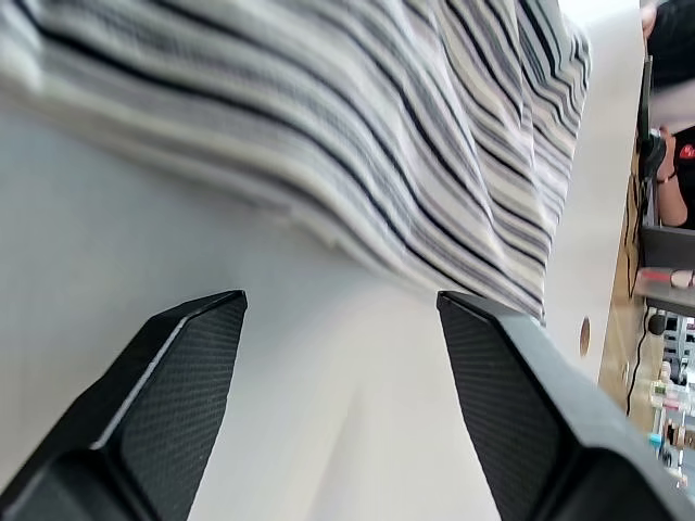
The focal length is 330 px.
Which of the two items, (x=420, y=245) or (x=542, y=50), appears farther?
(x=542, y=50)

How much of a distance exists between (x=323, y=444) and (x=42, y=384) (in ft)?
0.293

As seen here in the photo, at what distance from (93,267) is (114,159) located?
2.7cm

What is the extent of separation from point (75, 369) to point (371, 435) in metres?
0.110

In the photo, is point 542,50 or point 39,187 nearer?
point 39,187

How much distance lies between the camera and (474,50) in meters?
0.145

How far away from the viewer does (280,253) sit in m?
0.106

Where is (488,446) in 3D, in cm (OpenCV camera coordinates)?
(3.1, 3.7, 7.2)

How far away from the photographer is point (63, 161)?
2.94 inches

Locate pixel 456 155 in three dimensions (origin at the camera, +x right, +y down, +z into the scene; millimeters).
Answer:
(42, -46, 123)

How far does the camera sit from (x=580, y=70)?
191mm

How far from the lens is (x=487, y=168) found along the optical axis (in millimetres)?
154

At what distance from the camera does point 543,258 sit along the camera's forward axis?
0.183 m

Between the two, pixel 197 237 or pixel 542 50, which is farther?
pixel 542 50

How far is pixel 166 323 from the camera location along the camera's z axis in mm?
69

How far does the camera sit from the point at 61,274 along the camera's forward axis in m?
0.076

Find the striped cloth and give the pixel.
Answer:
(325, 121)

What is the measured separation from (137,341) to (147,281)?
2.7cm
